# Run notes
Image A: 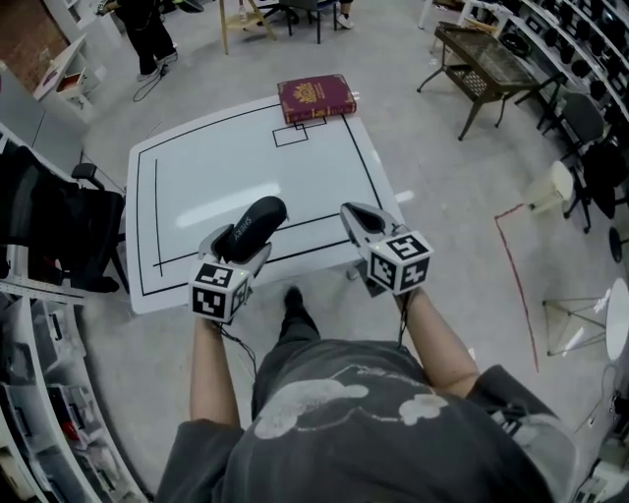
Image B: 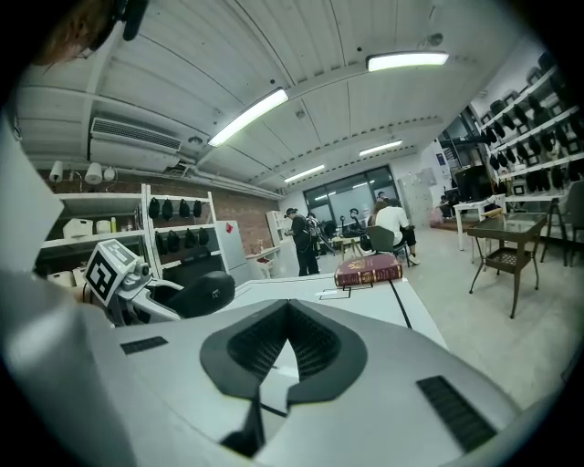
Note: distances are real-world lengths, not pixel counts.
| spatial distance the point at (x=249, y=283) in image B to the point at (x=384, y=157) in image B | 5.63 m. |
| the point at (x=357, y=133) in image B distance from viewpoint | 2.78 m. |
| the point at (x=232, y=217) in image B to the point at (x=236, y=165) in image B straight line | 1.31 m. |
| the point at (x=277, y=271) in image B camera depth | 3.68 m. |
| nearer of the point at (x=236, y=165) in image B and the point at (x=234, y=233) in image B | The point at (x=234, y=233) in image B. |
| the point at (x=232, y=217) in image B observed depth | 3.34 m. |
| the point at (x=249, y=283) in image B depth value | 0.78 m. |
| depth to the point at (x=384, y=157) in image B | 4.01 m. |
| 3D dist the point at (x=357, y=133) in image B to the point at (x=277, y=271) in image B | 4.12 m. |
